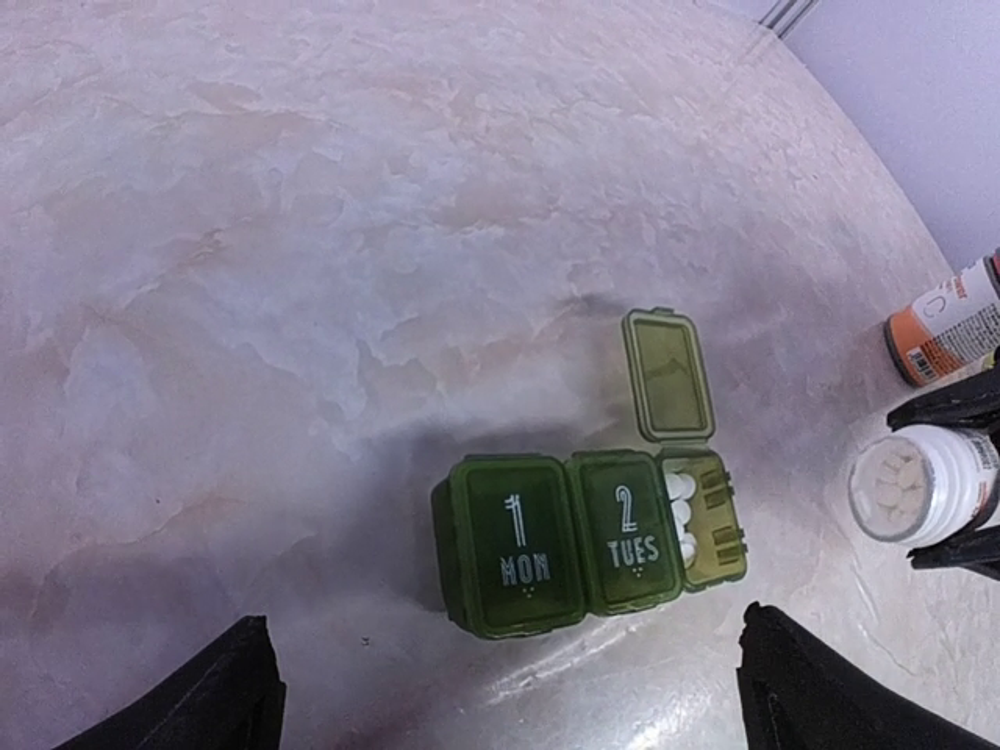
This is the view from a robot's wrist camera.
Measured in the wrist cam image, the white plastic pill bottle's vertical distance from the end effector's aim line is 22 millimeters up.
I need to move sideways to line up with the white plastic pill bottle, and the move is 95 millimeters to the right.
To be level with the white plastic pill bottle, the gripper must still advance 15 millimeters.
